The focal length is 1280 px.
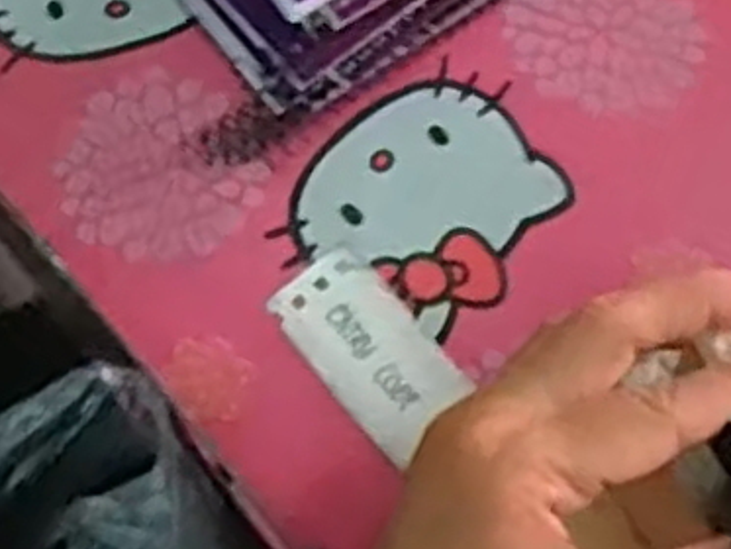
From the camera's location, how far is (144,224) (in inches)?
15.98

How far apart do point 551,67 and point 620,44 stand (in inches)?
1.00

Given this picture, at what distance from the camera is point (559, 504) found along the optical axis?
27.6 cm

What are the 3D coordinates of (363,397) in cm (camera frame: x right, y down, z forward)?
(0.0, 3.5, 38.2)

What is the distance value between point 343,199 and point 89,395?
0.550 m

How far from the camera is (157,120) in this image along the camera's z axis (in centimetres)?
41.6

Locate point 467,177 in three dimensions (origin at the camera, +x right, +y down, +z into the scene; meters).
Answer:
(0.032, -0.031, 0.404)

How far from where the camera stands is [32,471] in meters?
0.939

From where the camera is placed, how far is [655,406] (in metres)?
0.278

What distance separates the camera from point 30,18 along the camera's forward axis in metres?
0.434

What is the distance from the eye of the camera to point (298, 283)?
15.52 inches

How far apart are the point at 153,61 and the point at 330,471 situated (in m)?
0.149

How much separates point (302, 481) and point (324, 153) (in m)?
0.102

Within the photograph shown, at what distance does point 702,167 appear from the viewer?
0.401m

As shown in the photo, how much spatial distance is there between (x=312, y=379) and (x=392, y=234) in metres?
0.050

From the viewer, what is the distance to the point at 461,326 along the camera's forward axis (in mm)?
387

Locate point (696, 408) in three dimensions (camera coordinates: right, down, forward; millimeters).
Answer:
(72, 29, 279)
